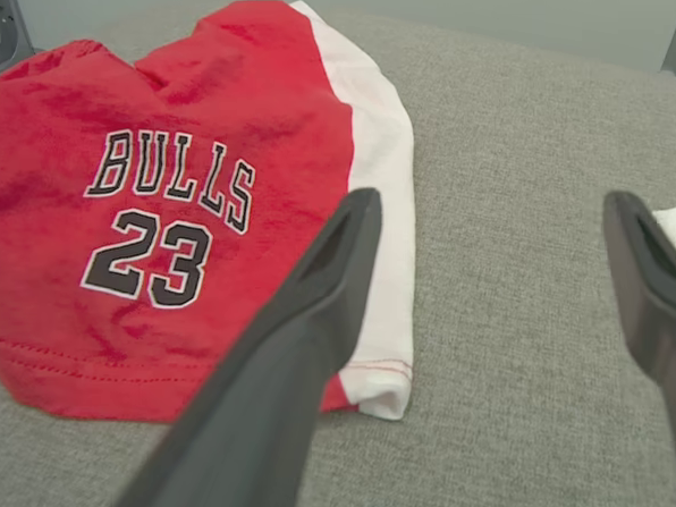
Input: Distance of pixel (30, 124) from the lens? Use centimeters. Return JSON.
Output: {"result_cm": 21.6}
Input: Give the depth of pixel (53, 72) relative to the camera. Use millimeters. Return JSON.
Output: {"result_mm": 228}
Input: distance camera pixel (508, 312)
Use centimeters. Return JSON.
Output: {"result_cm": 21.6}
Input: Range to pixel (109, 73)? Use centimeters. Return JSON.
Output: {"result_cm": 22.9}
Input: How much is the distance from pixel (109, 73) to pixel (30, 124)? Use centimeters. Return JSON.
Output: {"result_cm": 3.3}
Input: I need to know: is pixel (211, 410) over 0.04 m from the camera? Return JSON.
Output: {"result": true}
